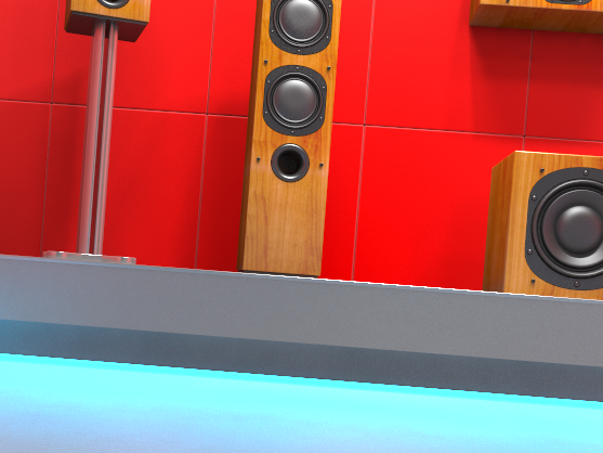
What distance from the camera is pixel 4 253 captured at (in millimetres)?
3066

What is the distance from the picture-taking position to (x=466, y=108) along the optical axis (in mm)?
3046

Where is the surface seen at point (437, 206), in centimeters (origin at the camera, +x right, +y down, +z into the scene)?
(43, -6, 303)

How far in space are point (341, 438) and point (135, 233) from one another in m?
1.70

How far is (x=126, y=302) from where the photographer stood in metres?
2.25

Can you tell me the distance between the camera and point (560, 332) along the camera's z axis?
7.26ft

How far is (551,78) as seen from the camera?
120 inches

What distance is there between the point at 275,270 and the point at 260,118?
392 mm

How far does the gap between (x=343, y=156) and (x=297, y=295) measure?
0.91 meters

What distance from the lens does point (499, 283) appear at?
246cm

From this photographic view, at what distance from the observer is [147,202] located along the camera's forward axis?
3062 millimetres

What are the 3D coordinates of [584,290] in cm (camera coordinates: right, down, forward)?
(70, 16, 239)

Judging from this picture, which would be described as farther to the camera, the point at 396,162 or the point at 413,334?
the point at 396,162

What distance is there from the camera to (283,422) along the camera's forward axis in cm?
162

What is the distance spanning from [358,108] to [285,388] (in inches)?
46.9

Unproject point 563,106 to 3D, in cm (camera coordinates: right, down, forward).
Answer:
(82, -37, 304)

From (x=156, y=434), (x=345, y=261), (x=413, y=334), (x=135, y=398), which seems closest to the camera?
(x=156, y=434)

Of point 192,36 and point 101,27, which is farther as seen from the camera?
point 192,36

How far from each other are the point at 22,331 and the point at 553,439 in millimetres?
1411

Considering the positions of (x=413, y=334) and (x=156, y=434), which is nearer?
(x=156, y=434)

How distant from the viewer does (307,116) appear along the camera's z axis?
8.25 ft

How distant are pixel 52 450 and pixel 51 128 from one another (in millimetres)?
2025

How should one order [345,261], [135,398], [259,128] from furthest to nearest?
[345,261] > [259,128] > [135,398]
